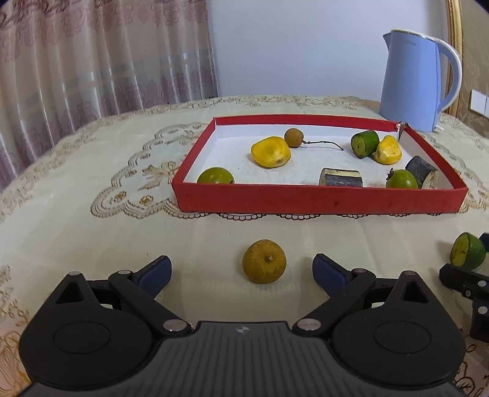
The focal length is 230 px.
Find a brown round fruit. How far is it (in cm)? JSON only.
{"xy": [264, 266], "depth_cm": 13.8}
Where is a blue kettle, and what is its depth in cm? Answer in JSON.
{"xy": [413, 82], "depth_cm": 33.8}
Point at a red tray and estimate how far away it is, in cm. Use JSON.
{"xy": [318, 200], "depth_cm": 18.5}
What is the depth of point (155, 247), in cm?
18.0
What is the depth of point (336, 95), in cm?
104.1
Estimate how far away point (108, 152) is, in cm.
36.8
